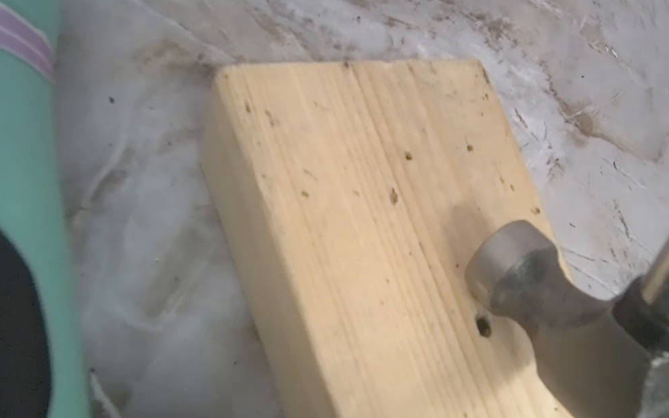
Query: quick check: the spot at (x=452, y=140) or the spot at (x=29, y=175) closer to cam?
Result: the spot at (x=29, y=175)
Query: Is the spot at (x=383, y=201) at less than 60 millimetres from the camera? (Y/N)
Result: N
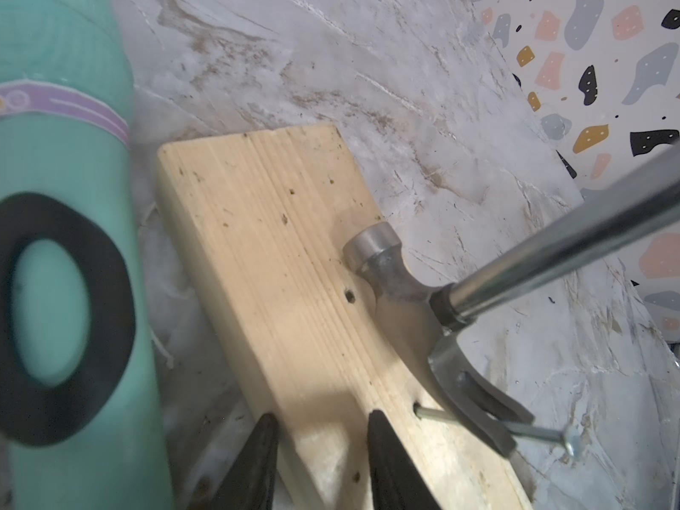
Query: quick check: the spot at (x=287, y=109) or the spot at (x=639, y=81) closer to cam?
Result: the spot at (x=287, y=109)
Query: Is the spot at (x=262, y=330) at less than 70 millimetres from the camera? (Y/N)
Result: N
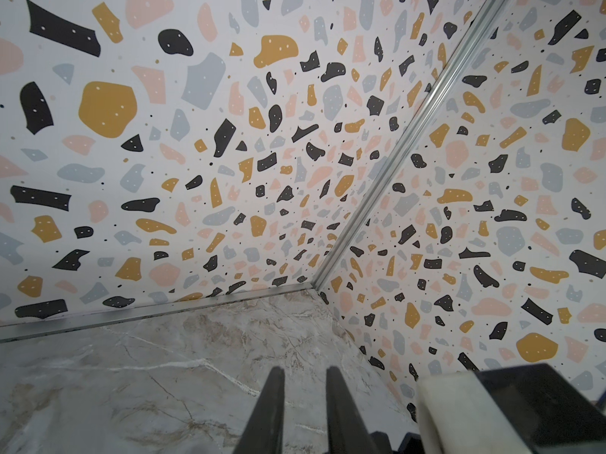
Query: quick check: the spot at (x=68, y=319) or the spot at (x=8, y=141) closer to cam?
Result: the spot at (x=8, y=141)
Query: Is the spot at (x=270, y=108) at less than 200 millimetres from the camera? (Y/N)
Result: N
